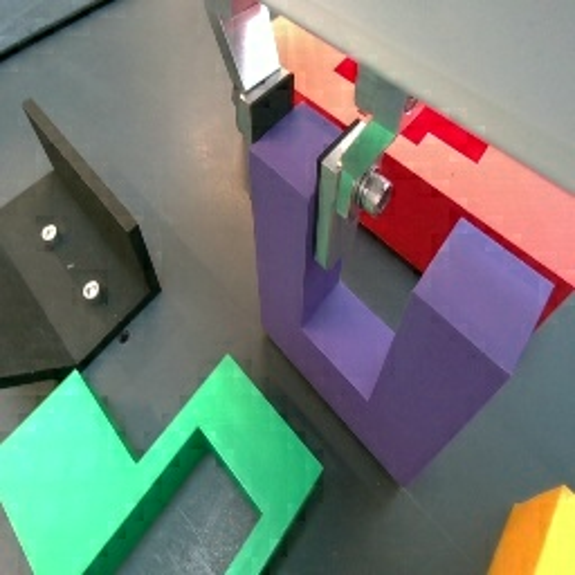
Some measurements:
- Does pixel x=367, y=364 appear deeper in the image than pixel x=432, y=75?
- Yes
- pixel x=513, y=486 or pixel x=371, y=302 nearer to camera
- Pixel x=513, y=486
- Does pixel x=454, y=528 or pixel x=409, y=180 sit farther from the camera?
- Pixel x=409, y=180
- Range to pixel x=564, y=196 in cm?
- 18.9 cm
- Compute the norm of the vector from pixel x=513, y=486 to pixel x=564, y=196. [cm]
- 11.9 cm
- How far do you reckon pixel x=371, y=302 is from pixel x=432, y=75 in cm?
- 16.4 cm
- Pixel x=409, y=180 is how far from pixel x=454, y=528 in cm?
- 13.8 cm
